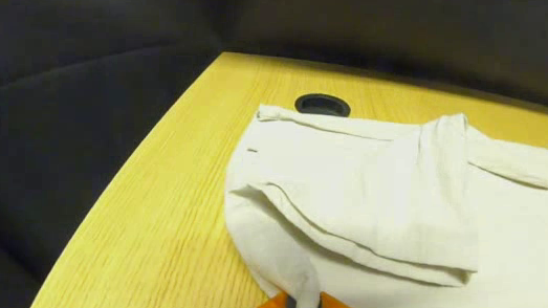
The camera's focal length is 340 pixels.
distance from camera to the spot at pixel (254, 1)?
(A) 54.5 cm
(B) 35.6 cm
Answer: B
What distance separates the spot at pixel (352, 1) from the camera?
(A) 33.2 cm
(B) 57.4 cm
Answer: A
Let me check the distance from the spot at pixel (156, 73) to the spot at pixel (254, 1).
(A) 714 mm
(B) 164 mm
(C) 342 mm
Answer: B
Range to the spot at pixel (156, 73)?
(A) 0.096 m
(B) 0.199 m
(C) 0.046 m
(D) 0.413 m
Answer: D
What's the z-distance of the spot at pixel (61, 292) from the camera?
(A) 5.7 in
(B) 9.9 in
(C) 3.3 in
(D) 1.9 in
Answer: A
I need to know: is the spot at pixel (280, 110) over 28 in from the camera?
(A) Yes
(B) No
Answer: B
